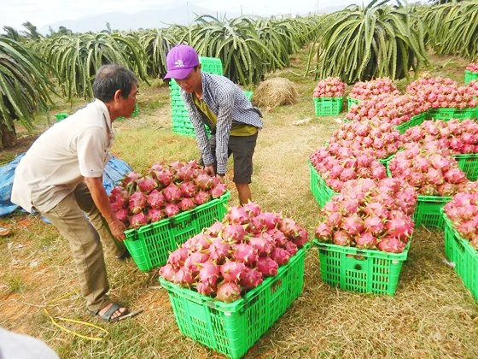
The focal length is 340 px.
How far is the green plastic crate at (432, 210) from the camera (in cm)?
276.8
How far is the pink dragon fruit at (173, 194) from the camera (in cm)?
258.2
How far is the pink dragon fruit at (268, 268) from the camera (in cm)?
184.9
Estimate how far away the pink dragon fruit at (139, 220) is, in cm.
240.4
